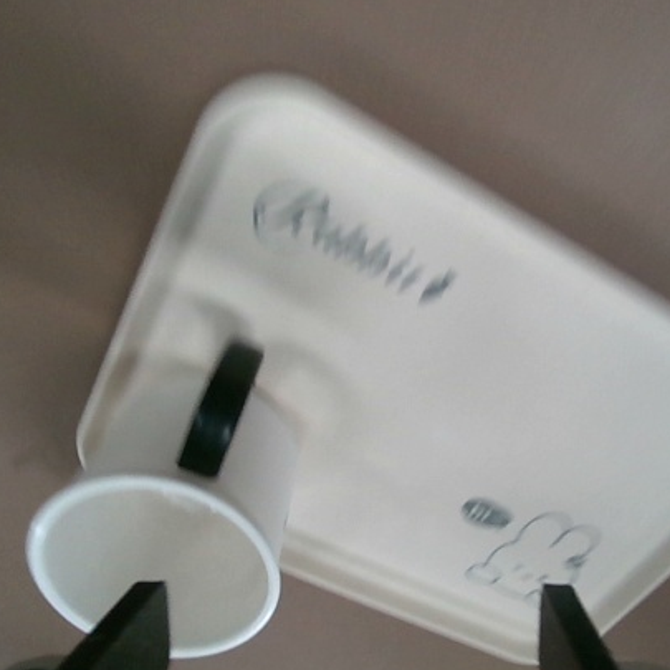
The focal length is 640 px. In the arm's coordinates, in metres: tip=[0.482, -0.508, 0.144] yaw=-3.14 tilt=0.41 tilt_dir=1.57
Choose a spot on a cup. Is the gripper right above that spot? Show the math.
Cup: pixel (181, 535)
Spot straight below the gripper: (369, 363)
Offset right in the image ≈ -0.091 m
Offset up in the image ≈ -0.074 m
Image right, in the arm's axes = (cos(yaw), sin(yaw)) = (cos(-3.14), sin(-3.14)) = (-1.000, -0.002)
Image up, in the arm's axes = (-sin(yaw), cos(yaw)) = (0.002, -1.000)
Move = offset right × image right + offset up × image up = -0.091 × (-1.000, -0.002) + (-0.074) × (0.002, -1.000) = (0.091, 0.074) m
New position = tip + move = (0.482, -0.508) + (0.091, 0.074) = (0.573, -0.434) m
Distance to move = √(0.091² + 0.074²) = 0.117 m
Lined up (within 0.02 m)? 0.117 ≥ 0.02, so no
